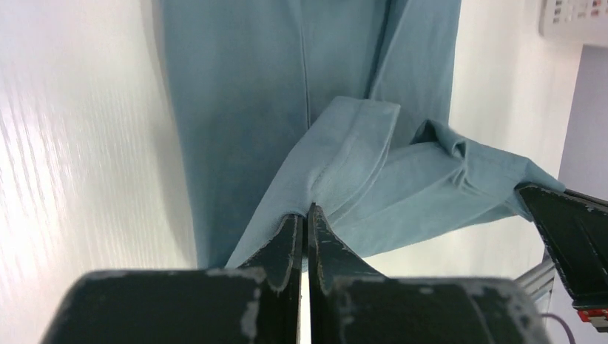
whether the spot at (53, 186) is farther from the viewer than the spot at (241, 42)
A. No B. Yes

A. No

For this image, determine the depth of the spot at (588, 330).
A. 28.8cm B. 124.9cm C. 60.0cm

C. 60.0cm

Compare the spot at (114, 146) with the spot at (451, 143): which one is closer to the camera?
A. the spot at (451, 143) B. the spot at (114, 146)

B. the spot at (114, 146)

the depth at the spot at (343, 68)?
A. 45.0cm B. 25.9cm

B. 25.9cm

How far from the camera would you say the spot at (193, 147) is?
A. 36.0cm B. 6.6cm C. 20.4cm D. 11.6cm

C. 20.4cm

How far do you reckon the spot at (588, 330) is from the spot at (53, 186)?
A. 145.3cm B. 245.6cm C. 86.0cm

C. 86.0cm

Straight-line distance, the spot at (451, 143) to the spot at (241, 42)?
A. 16.0cm B. 25.5cm

A. 16.0cm

I'd like to know the distance between the spot at (193, 147) and the spot at (343, 68).
A. 13.5cm B. 6.9cm

A. 13.5cm

